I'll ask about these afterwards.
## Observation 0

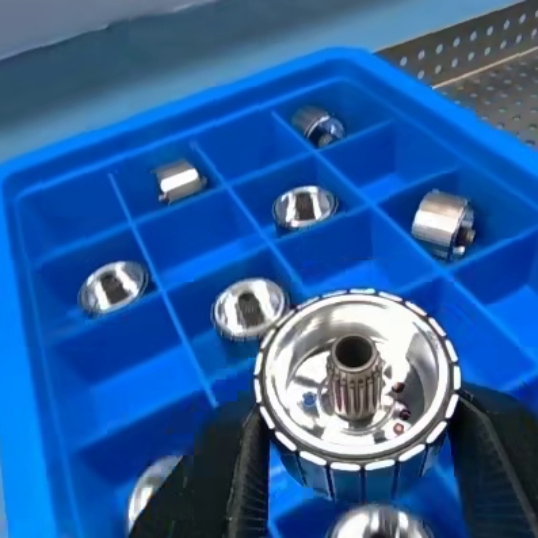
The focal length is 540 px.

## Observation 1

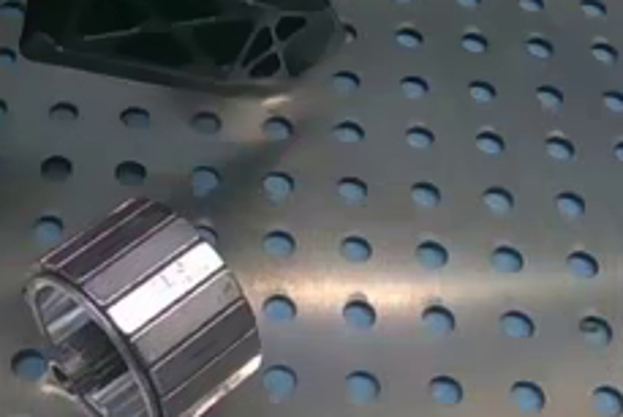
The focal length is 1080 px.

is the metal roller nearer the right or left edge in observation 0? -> Right
